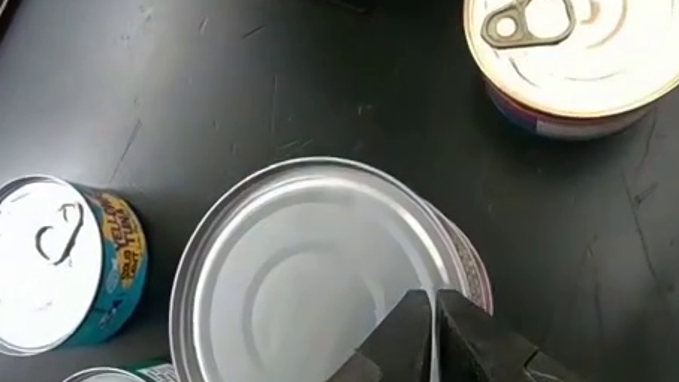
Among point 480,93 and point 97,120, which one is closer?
point 480,93

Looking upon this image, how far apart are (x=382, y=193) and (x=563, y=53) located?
0.088 m

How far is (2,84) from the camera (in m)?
0.315

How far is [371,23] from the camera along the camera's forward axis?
0.773 ft

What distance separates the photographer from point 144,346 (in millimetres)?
249

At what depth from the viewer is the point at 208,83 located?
0.262m

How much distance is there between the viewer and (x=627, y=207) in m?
0.183

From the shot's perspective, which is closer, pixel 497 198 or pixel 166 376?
pixel 497 198

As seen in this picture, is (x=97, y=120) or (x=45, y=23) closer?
(x=97, y=120)

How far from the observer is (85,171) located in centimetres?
28.1

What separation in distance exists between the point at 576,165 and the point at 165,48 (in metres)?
0.218

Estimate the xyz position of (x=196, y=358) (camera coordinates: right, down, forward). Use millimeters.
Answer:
(-39, 47, 136)

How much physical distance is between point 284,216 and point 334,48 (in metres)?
0.132

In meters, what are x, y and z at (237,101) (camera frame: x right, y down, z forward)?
(-0.051, -0.045, 0.255)

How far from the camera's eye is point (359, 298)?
0.121m

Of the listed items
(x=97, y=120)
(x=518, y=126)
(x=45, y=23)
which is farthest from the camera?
(x=45, y=23)

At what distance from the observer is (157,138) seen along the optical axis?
268 mm

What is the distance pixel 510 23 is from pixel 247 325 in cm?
13.3

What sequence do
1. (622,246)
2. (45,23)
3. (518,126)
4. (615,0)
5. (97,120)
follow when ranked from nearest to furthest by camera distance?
(615,0), (622,246), (518,126), (97,120), (45,23)

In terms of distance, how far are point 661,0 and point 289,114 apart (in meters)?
0.160

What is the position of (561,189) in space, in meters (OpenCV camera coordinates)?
(0.092, -0.001, 0.193)

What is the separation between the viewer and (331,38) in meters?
0.242

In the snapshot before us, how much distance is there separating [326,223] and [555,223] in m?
0.112
